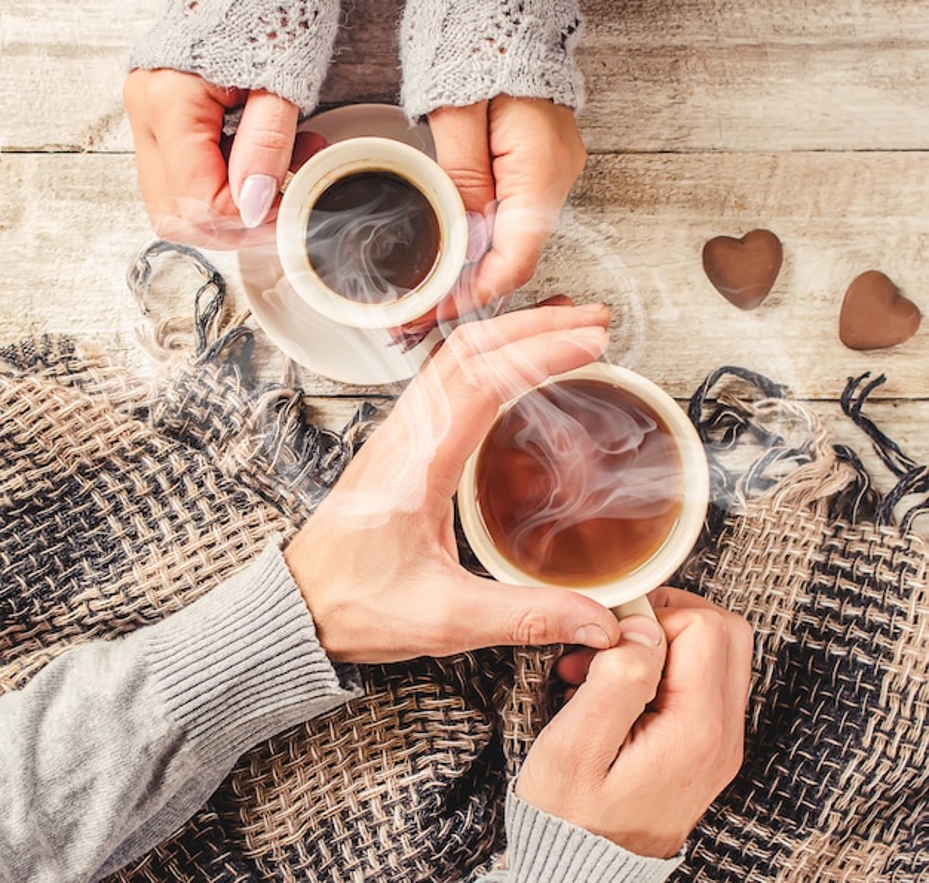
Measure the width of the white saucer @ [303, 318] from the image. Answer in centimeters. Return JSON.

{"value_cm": 12.1}

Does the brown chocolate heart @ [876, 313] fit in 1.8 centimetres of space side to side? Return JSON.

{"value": false}

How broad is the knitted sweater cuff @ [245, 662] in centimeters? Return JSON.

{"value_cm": 7.2}

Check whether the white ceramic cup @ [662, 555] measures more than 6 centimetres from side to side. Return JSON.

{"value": true}

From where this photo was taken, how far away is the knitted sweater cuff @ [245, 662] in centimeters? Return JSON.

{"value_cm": 61.0}

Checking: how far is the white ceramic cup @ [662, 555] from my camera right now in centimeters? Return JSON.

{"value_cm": 59.9}

